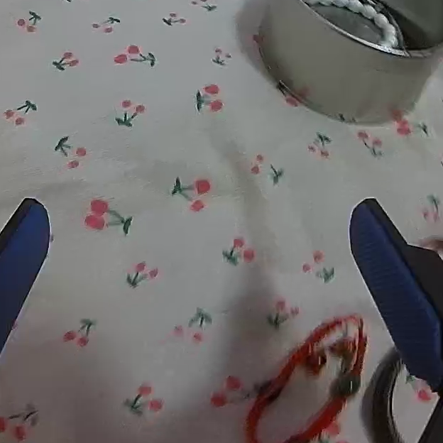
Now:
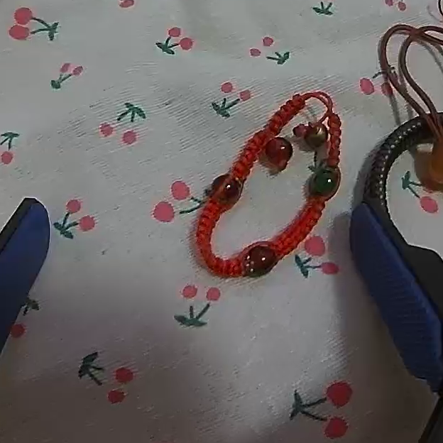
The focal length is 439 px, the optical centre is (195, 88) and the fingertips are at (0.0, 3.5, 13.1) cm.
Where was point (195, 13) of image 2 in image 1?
[257, 224]
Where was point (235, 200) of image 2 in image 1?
[276, 397]
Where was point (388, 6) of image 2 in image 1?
[425, 219]
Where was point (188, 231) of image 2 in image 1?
[239, 420]
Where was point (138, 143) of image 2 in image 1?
[203, 344]
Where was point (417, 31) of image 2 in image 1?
out of view
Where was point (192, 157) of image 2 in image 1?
[245, 359]
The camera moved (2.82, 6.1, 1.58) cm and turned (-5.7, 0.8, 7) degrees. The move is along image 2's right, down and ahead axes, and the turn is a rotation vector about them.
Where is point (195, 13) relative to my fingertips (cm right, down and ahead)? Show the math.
In image 1: (257, 224)
Lens distortion: small
Corrected for the turn = (257, 224) rotated by (5.7, -0.8, -7) degrees = (262, 169)
Disparity in y = 169 - 13 = 156 px
Pixels from centre = 169 - 88 = 81 px
Depth = (focal length × move down - pixels from centre × move ahead) / disparity = (439 × 6.1 - 81 × 1.58) / 156 = (2677.9 - 127.98) / 156 = 2549.92 / 156 = 16.3 cm
Right of the camera = (x - centre x) × depth / focal length = (195 - 195) × 16.3 / 439 = 0.0 cm
Down from the camera = (y - centre y) × depth / focal length = (13 - 88) × 16.3 / 439 = -2.8 cm
Offset = (right, down, depth) - fingertips = (0.0, -2.8, 16.3) - (0.0, 3.5, 13.1) = (0.0, -6.3, 3.2) cm
Would the fingertips close on that exact spot? no
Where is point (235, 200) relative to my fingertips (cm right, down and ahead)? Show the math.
In image 1: (276, 397)
Lens distortion: too large to triangulate
Estimated depth ≈ 11.9 cm
Right of the camera = (x - centre x) × depth / focal length = (235 - 195) × 11.9 / 439 = 1.1 cm
Down from the camera = (y - centre y) × depth / focal length = (200 - 88) × 11.9 / 439 = 3.0 cm
Offset = (right, down, depth) - fingertips = (1.1, 3.0, 11.9) - (0.0, 3.5, 13.1) = (1.1, -0.5, -1.2) cm
Would the fingertips close on that exact spot? yes
